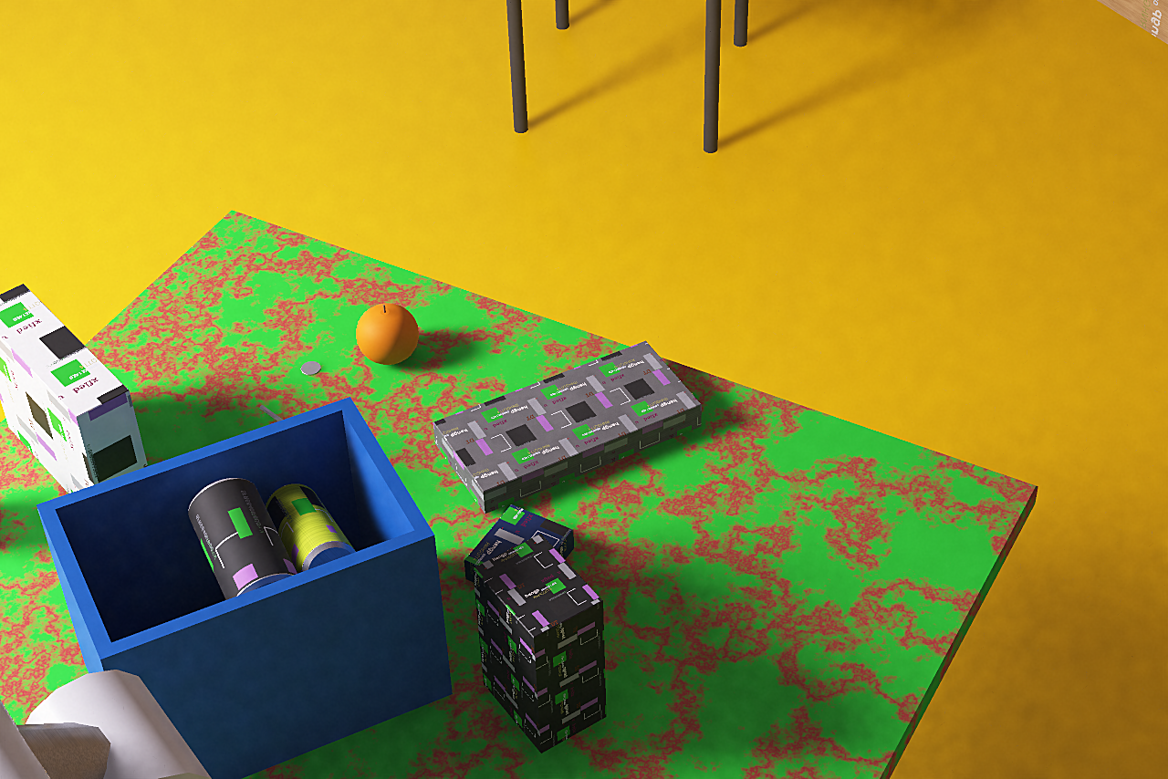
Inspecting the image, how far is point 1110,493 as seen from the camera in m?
3.178

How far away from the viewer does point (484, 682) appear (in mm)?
1886

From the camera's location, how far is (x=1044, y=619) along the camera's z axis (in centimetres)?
299.0

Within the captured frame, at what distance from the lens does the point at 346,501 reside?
193.2cm

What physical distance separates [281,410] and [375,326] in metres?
0.138

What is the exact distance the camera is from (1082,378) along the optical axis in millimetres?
3379

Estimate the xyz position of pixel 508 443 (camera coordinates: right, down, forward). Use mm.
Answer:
(-79, 57, 2083)

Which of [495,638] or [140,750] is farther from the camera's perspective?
[495,638]

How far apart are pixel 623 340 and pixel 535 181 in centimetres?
49.3

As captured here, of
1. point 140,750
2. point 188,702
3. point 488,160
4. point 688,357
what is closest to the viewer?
point 140,750

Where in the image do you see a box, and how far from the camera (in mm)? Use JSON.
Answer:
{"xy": [63, 398], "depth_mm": 1946}

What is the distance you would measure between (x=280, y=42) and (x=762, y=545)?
98.56 inches

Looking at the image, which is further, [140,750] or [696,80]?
[696,80]

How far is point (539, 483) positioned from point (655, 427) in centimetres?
14.0

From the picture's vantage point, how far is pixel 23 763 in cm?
128.0

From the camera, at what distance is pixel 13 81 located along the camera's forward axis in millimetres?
4123

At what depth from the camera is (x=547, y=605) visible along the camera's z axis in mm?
1745

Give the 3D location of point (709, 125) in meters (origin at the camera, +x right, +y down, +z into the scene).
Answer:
(0.241, -0.508, 3.833)
